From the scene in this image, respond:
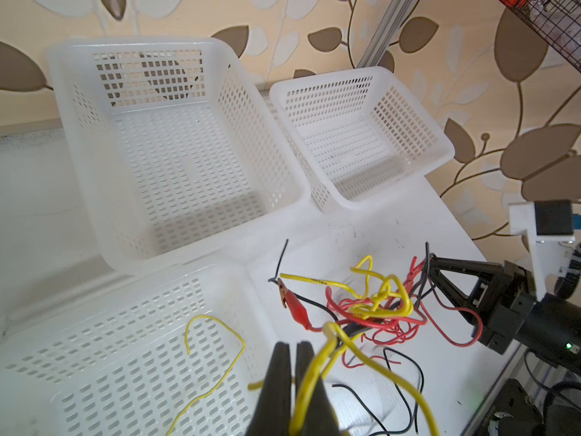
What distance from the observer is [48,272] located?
0.32m

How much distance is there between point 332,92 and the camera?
1.728 feet

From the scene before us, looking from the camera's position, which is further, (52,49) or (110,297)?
(52,49)

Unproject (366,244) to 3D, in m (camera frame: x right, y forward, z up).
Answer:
(0.151, 0.477, -0.049)

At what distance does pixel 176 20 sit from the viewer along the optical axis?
39.6 cm

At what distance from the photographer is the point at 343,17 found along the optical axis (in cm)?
55.2

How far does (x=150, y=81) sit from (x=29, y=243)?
0.29m

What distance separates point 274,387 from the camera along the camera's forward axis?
70mm

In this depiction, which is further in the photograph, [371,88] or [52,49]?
[371,88]

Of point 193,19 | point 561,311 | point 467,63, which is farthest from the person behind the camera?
point 467,63

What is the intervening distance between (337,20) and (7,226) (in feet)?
2.24

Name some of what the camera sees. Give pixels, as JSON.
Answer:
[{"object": "yellow cable", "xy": [309, 380]}, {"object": "red clip", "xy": [294, 303]}]

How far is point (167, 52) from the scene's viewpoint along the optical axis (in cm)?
41.4

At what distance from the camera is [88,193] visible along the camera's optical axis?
0.880 ft

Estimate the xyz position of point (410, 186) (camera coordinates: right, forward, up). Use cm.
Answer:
(29.0, 58.1, 7.0)

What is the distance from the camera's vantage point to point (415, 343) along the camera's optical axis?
16.52 inches

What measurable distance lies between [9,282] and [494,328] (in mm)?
550

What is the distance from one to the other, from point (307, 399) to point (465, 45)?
2.339 feet
